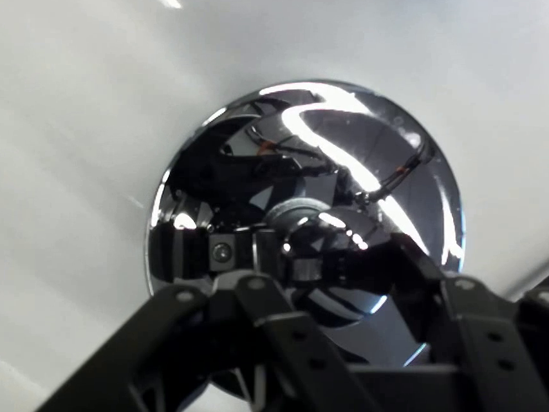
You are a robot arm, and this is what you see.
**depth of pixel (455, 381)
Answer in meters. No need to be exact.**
0.09 m.

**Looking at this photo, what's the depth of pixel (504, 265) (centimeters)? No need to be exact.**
26 cm.

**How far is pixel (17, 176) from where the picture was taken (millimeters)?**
215 mm.

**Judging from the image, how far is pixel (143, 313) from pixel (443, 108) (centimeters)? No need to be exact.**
18 cm.

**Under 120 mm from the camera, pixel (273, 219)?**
No.

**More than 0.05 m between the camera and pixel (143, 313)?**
Yes.

